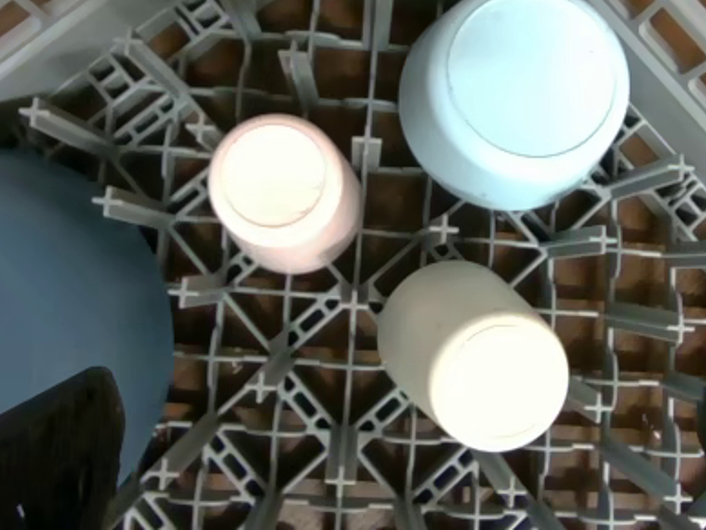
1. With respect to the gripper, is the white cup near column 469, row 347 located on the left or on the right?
Right
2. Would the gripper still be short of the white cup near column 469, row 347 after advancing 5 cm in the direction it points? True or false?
True
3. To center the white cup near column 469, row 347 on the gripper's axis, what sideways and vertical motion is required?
Right: 2.5 cm, down: 7.4 cm
